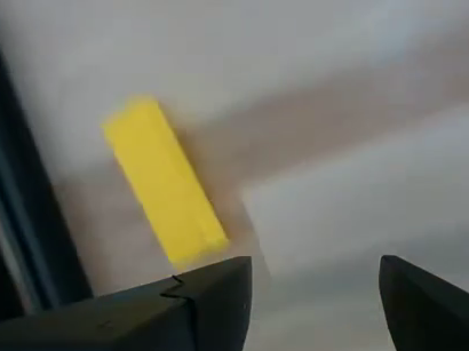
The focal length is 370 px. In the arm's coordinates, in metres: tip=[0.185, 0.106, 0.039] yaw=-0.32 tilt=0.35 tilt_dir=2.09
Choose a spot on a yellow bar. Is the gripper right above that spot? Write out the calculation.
Yellow bar: pixel (165, 197)
Spot straight below the gripper: (337, 239)
Error right in the picture ≈ -0.079 m
Error up in the picture ≈ 0.017 m
Picture right, in the arm's axes = (cos(yaw), sin(yaw)) = (cos(-0.32), sin(-0.32)) = (0.949, -0.315)
Picture up, in the arm's axes = (-sin(yaw), cos(yaw)) = (0.315, 0.949)
Move = error right × picture right + error up × picture up = -0.079 × (0.949, -0.315) + 0.017 × (0.315, 0.949) = (-0.070, 0.041) m
New position = tip + move = (0.185, 0.106) + (-0.070, 0.041) = (0.115, 0.147) m
Distance to move = √((-0.070)² + 0.041²) = 0.081 m
Lined up (within 0.02 m)? 0.081 ≥ 0.02, so no
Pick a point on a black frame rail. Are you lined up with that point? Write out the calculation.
Black frame rail: pixel (10, 172)
Spot straight below the gripper: (337, 239)
Error right in the picture ≈ -0.168 m
Error up in the picture ≈ 0.029 m
Picture right, in the arm's axes = (cos(yaw), sin(yaw)) = (cos(-0.32), sin(-0.32)) = (0.949, -0.315)
Picture up, in the arm's axes = (-sin(yaw), cos(yaw)) = (0.315, 0.949)
Move = error right × picture right + error up × picture up = -0.168 × (0.949, -0.315) + 0.029 × (0.315, 0.949) = (-0.150, 0.080) m
New position = tip + move = (0.185, 0.106) + (-0.150, 0.080) = (0.035, 0.186) m
Distance to move = √((-0.150)² + 0.080²) = 0.170 m
Lined up (within 0.02 m)? 0.170 ≥ 0.02, so no
